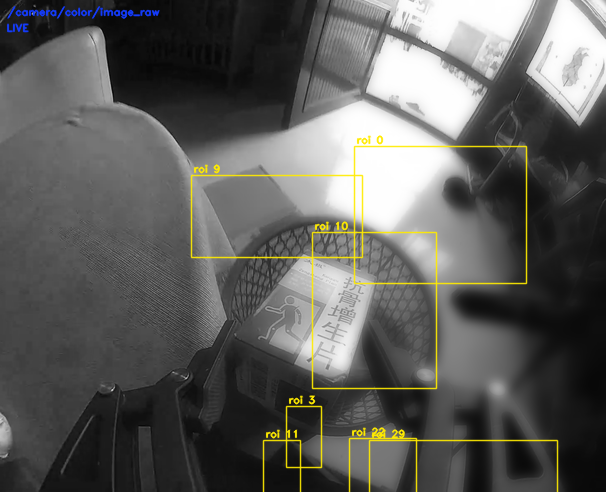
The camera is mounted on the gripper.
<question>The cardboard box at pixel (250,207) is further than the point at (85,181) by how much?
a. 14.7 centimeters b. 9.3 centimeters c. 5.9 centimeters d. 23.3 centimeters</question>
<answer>d</answer>
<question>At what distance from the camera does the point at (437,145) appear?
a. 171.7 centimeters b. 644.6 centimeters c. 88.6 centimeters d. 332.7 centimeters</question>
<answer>a</answer>
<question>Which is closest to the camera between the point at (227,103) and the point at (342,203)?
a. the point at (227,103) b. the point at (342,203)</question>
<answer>b</answer>
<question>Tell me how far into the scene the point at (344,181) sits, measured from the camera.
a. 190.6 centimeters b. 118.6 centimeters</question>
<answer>b</answer>
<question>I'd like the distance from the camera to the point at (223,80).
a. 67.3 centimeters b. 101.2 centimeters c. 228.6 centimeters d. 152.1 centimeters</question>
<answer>d</answer>
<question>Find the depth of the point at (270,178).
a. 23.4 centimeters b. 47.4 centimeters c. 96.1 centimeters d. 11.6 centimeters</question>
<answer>b</answer>
